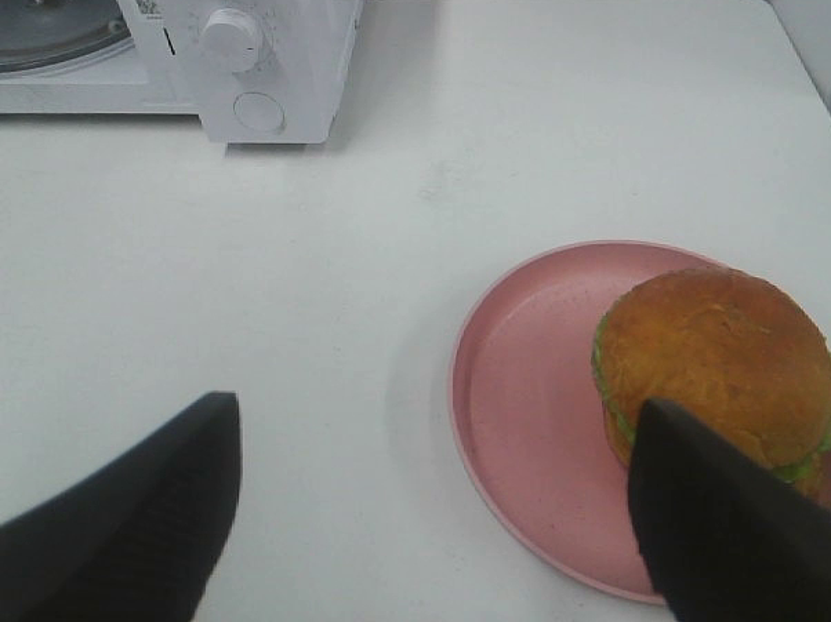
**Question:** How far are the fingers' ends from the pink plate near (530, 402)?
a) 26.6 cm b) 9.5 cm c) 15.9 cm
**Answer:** a

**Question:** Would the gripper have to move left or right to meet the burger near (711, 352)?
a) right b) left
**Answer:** a

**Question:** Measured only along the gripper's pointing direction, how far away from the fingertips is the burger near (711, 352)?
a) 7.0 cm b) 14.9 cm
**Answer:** b

